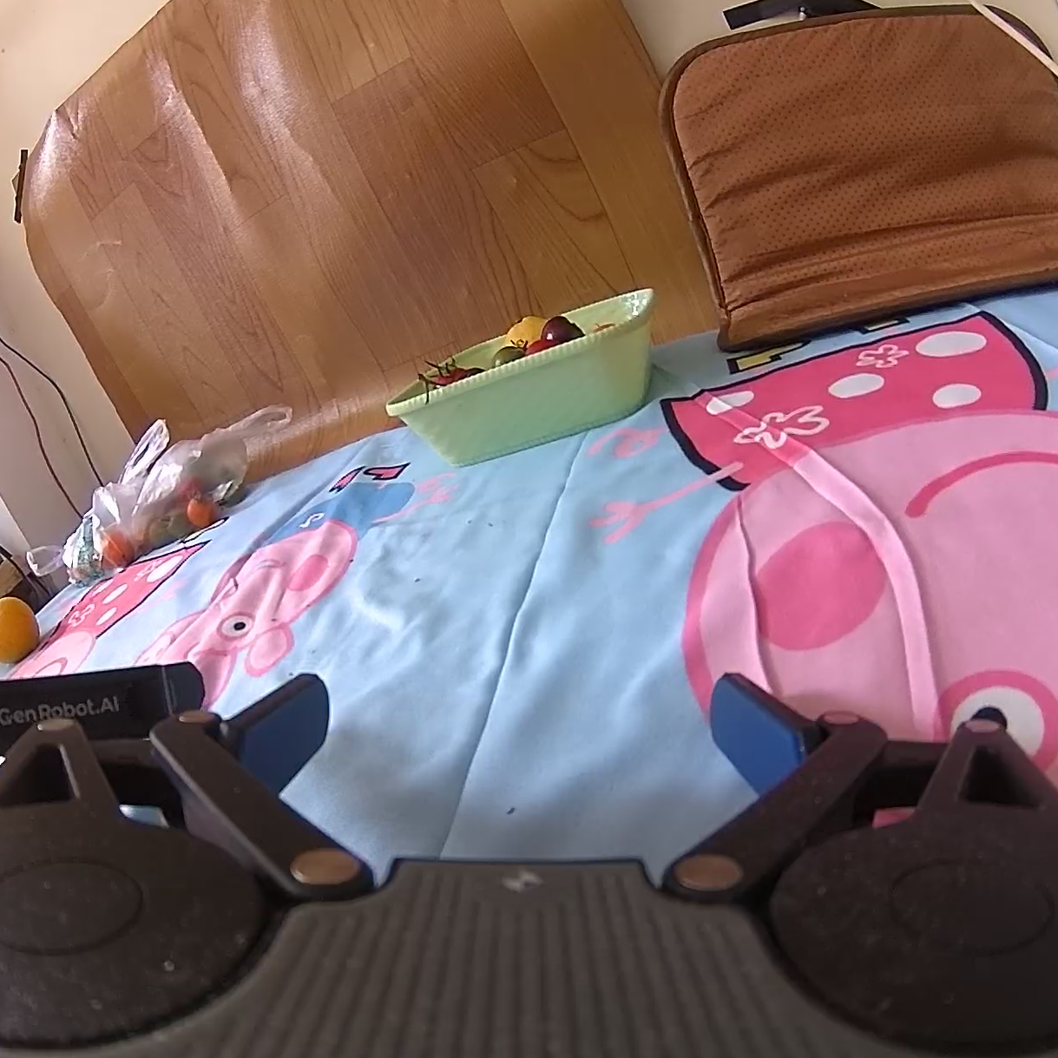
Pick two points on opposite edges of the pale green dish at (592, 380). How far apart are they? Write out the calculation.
Physical span ~ 14.9 cm
Edge pixels: (410, 426), (649, 346)
Apparent span = sqrt((649 - 410)**2 + (426 - 346)**2) = 252 px
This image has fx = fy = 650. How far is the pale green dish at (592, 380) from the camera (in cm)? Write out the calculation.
Depth = focal length * physical span / apparent span = 650 * 14.9 / 252 = 38.4 cm
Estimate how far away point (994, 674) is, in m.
0.121
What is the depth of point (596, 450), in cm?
32.9
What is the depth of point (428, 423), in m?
0.384
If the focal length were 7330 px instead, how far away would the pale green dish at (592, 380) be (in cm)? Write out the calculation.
Depth = focal length * physical span / apparent span = 7330 * 14.9 / 252 = 433.4 cm
